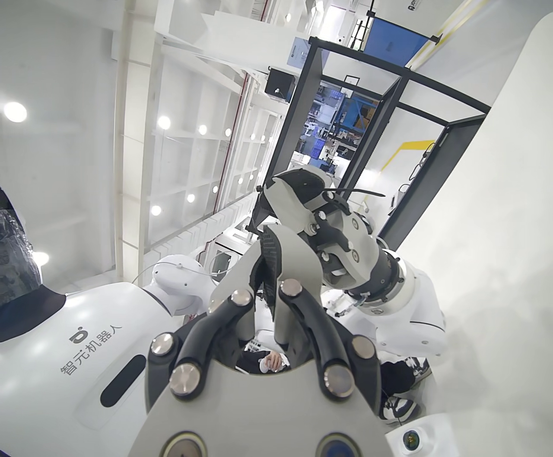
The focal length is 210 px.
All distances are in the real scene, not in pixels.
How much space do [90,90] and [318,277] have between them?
337.1 centimetres

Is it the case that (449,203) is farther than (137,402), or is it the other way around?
(449,203)

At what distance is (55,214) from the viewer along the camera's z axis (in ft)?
7.57

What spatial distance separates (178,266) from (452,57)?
10.158 feet

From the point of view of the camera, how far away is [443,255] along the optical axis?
380 millimetres

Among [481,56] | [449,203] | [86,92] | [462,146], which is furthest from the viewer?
[86,92]

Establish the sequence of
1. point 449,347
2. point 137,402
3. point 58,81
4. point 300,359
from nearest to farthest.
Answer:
point 300,359 → point 137,402 → point 449,347 → point 58,81

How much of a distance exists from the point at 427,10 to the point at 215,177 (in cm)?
421.6

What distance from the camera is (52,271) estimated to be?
2470 mm

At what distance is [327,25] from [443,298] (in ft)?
18.92

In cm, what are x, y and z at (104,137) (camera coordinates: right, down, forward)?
(-213.5, -111.0, 253.9)

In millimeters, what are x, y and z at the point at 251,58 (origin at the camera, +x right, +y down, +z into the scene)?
(-324, -2516, 3037)

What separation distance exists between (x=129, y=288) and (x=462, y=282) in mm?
548

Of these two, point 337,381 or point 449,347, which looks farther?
point 449,347

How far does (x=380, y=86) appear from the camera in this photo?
317.9 cm

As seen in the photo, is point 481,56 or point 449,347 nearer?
point 449,347

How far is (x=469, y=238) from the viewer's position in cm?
33.4

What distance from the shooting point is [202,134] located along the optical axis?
12.696 feet

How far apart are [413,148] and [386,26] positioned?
5.725ft

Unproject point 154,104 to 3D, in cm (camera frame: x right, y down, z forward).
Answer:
(-161.4, -163.3, 275.2)

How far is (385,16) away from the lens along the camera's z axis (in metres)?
2.32

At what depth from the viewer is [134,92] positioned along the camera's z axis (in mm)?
2451

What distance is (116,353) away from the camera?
0.836 ft
